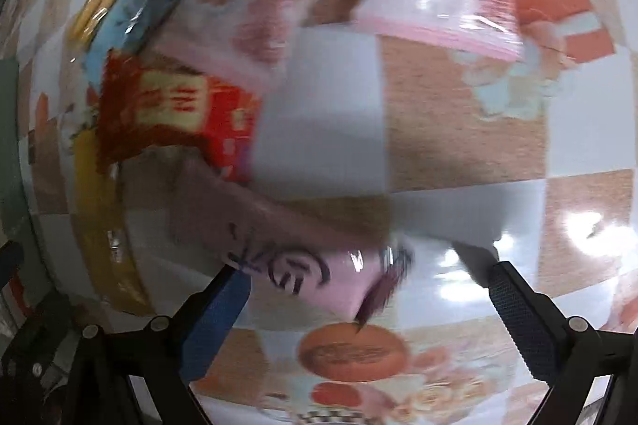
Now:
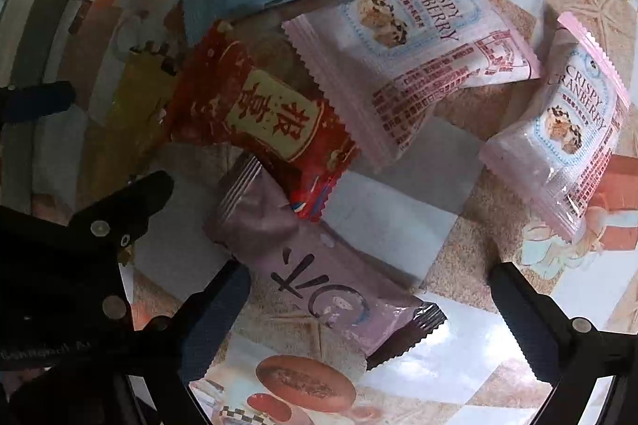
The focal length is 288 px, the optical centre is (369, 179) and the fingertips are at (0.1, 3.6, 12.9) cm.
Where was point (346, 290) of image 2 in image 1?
[294, 251]
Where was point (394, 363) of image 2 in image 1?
[415, 295]
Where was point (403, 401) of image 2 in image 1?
[460, 329]
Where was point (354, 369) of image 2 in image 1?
[384, 315]
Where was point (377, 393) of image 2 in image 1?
[426, 331]
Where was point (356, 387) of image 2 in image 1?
[399, 334]
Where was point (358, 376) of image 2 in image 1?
[393, 322]
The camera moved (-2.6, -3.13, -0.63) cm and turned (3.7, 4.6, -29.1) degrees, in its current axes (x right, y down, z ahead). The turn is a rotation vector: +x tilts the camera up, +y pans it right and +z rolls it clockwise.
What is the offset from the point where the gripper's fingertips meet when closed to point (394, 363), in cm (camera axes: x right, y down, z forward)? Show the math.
In image 1: (415, 295)
Lens distortion: too large to triangulate
Depth by eye ≈ 11.3 cm
Right of the camera ≈ 1.2 cm
Down from the camera ≈ 8.5 cm
Offset = (right, down, depth) - fingertips = (1.2, 8.5, 11.3) - (0.1, 3.6, 12.9) = (1.1, 4.9, -1.6) cm
Would the fingertips close on that exact spot? no
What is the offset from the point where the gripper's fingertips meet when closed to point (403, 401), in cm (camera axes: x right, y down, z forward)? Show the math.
In image 1: (460, 329)
Lens distortion: too large to triangulate
Depth by eye ≈ 11.7 cm
Right of the camera ≈ 1.8 cm
Down from the camera ≈ 11.6 cm
Offset = (right, down, depth) - fingertips = (1.8, 11.6, 11.7) - (0.1, 3.6, 12.9) = (1.7, 8.0, -1.2) cm
Would the fingertips close on that exact spot? no
